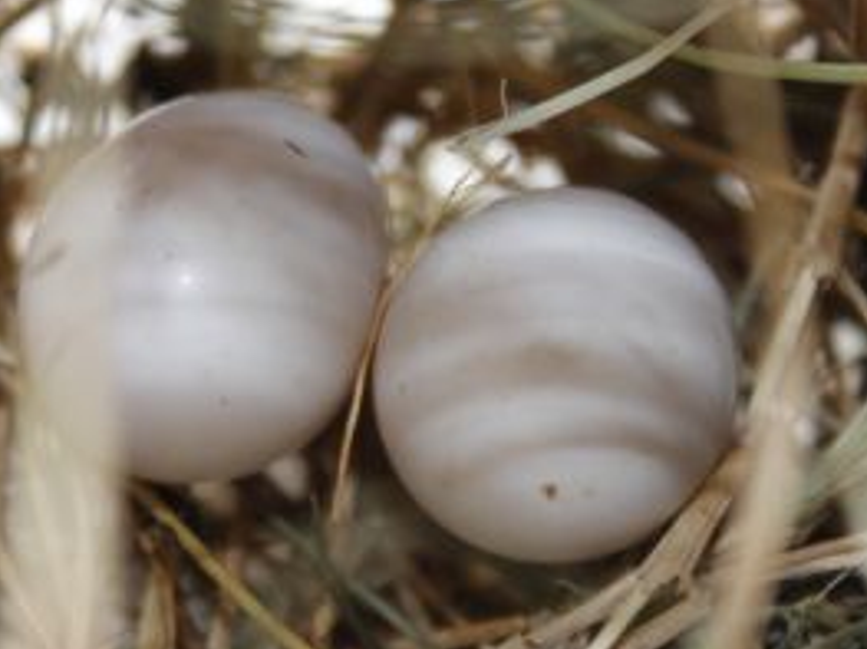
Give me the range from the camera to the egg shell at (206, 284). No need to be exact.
12 centimetres
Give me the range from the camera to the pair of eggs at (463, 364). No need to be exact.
12 centimetres
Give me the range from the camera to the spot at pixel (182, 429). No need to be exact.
12 centimetres
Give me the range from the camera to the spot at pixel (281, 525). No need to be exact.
13 centimetres
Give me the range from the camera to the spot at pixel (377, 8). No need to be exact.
15 centimetres
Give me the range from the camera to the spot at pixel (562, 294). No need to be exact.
12 centimetres
